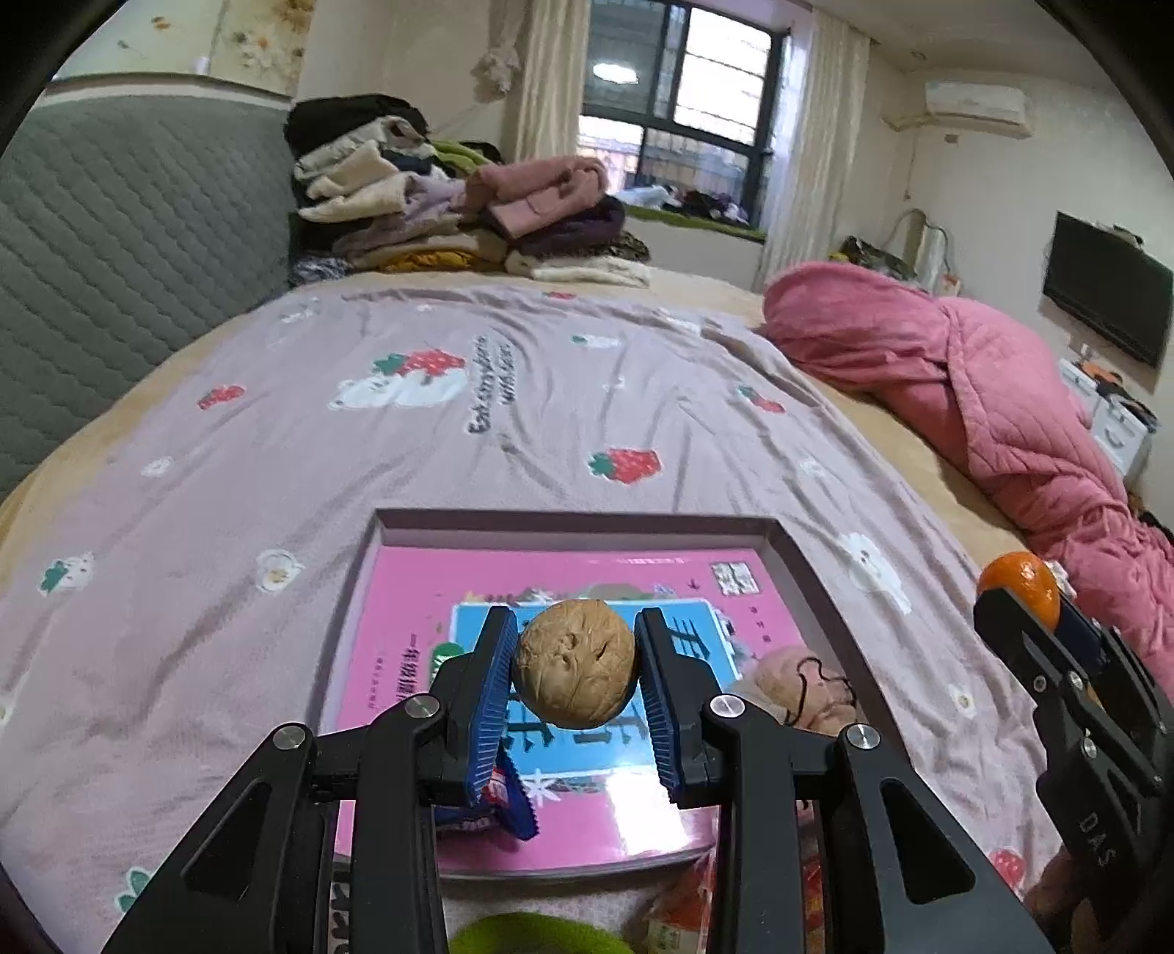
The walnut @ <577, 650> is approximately 2.9 centimeters in width.
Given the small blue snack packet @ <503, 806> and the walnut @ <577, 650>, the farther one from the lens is the small blue snack packet.
